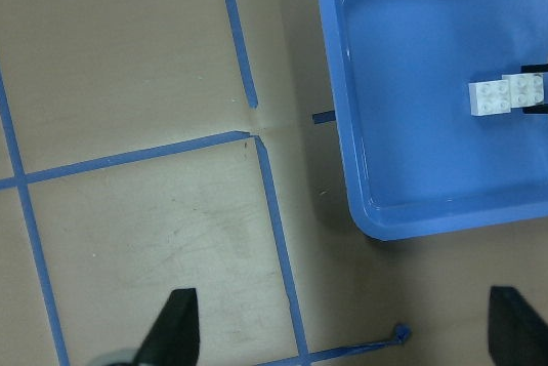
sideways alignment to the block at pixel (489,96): Right: 16 centimetres.
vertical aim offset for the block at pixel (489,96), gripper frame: Up: 5 centimetres.
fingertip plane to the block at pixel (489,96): 30 centimetres.
